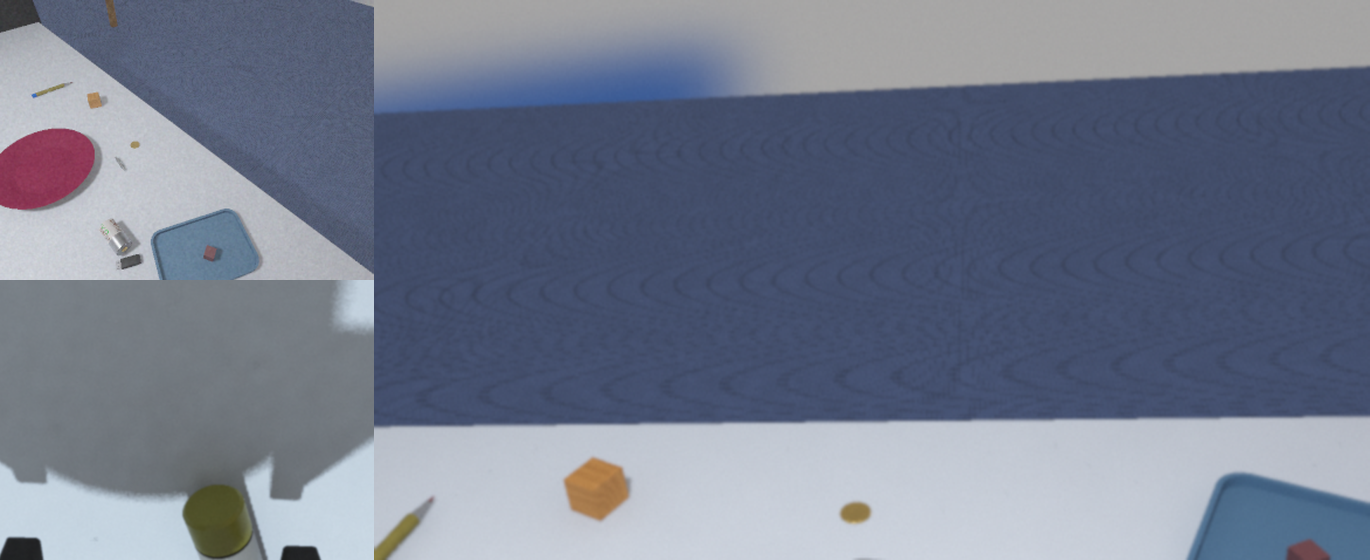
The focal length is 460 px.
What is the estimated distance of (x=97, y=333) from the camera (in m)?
0.103

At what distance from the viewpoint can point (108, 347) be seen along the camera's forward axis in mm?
105

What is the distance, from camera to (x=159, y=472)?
0.412 feet

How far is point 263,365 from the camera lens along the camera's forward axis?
0.108 metres

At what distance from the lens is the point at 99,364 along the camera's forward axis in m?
0.108

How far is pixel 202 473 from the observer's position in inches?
4.95

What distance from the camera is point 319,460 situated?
123mm

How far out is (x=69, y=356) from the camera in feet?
0.350

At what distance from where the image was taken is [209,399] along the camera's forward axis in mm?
113
